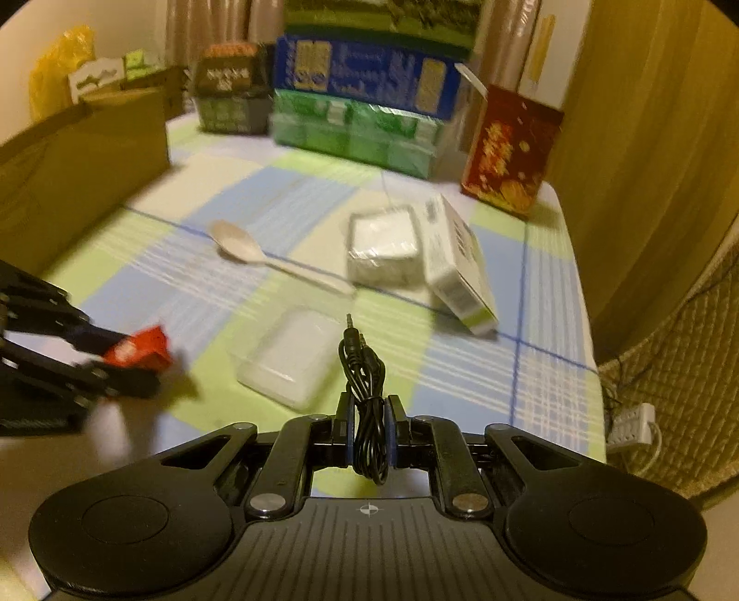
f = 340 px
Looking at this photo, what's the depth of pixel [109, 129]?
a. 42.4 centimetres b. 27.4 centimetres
b.
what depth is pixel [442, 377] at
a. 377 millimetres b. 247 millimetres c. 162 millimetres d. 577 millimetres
b.
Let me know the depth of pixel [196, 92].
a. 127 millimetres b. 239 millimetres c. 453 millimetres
c.
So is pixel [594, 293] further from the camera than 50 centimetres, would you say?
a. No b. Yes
b.
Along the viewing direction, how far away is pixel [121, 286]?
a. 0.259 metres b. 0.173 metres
a.
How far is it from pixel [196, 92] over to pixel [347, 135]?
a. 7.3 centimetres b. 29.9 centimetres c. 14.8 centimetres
b.
